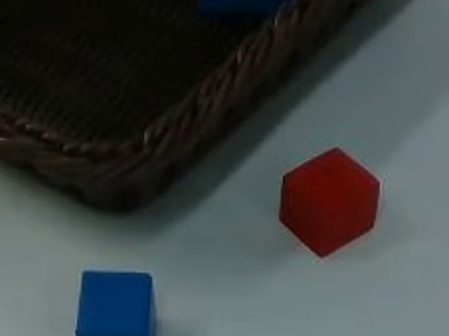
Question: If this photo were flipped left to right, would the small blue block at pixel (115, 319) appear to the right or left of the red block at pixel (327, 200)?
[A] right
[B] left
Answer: A

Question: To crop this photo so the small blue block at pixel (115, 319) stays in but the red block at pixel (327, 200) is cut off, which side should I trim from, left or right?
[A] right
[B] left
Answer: A

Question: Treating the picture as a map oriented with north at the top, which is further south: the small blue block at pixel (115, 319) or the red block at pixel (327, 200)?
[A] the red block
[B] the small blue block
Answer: B

